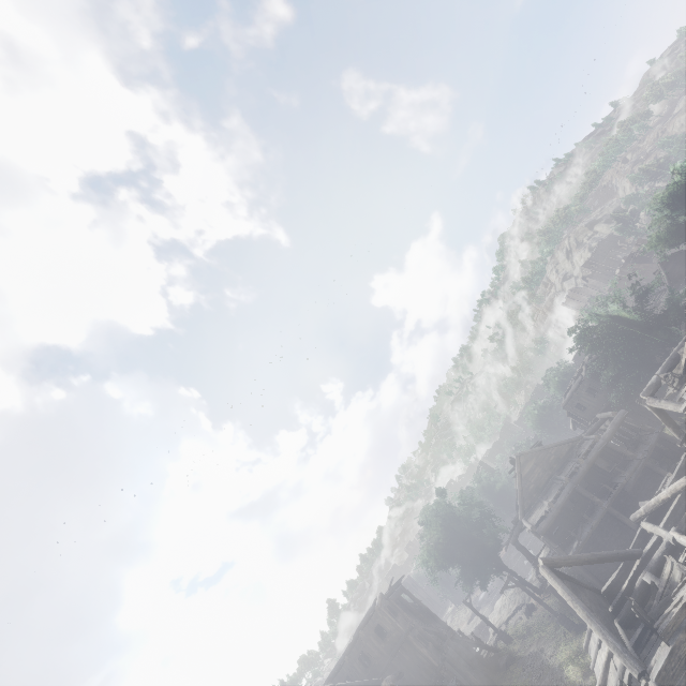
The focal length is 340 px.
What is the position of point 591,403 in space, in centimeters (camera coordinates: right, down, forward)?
(2557, 624, 3534)

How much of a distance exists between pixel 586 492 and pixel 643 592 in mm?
12329

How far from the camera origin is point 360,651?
87.4 feet

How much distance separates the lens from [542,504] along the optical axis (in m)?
27.0

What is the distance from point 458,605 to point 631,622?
78.6m

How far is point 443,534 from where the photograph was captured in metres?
37.8

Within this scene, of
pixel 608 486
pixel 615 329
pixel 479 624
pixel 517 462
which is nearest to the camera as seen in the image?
pixel 608 486

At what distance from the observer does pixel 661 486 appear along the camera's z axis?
18.8 meters

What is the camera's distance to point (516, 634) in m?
30.6

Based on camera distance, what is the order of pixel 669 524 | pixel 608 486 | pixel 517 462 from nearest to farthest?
pixel 669 524 → pixel 608 486 → pixel 517 462

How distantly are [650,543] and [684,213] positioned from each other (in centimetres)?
3647

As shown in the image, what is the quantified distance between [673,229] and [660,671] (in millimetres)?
42675

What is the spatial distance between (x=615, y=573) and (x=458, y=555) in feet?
69.8

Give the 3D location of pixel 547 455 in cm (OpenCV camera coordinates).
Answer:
(1745, 957, 2931)

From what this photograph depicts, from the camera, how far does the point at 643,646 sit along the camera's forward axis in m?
12.0

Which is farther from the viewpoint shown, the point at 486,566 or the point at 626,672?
the point at 486,566

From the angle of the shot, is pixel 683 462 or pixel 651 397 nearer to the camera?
pixel 651 397

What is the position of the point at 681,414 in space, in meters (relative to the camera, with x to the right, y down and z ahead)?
(31.73, 6.69, 32.19)

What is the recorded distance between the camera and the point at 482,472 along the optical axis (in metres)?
75.6

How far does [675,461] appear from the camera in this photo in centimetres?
2730

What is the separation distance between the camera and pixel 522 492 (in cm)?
2900

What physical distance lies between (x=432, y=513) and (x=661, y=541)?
2600 cm

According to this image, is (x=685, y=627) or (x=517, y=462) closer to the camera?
(x=685, y=627)
